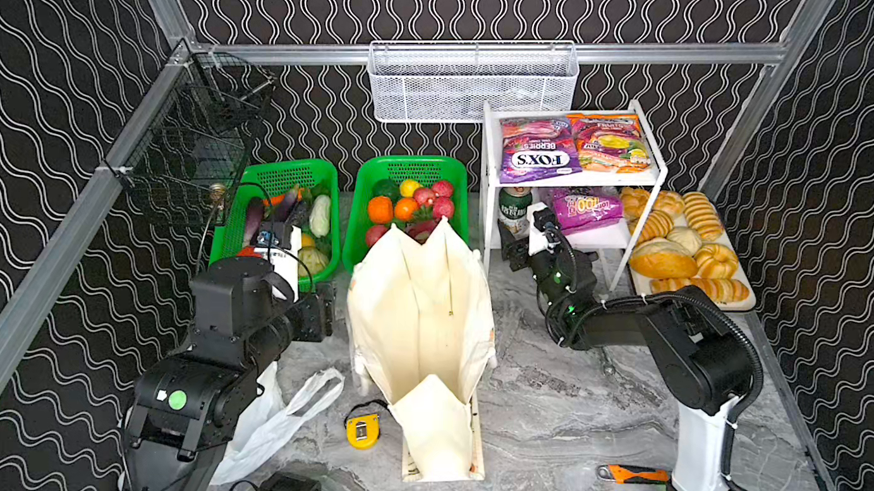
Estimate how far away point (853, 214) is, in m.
0.786
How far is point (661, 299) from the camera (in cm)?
59.5
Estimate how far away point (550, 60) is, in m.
0.939
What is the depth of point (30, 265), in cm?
60.1
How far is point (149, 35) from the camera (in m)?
0.853
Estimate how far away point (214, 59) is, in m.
0.931
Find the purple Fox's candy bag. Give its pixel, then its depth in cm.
(529, 148), 79.5 cm
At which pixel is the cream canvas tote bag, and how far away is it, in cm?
(419, 320), 98.9 cm
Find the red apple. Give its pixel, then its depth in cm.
(442, 206), 114.0 cm
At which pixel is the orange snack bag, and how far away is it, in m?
(615, 144), 0.800 m
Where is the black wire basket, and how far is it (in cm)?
(186, 160), 95.3 cm
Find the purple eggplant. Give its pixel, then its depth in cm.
(256, 209), 116.3 cm
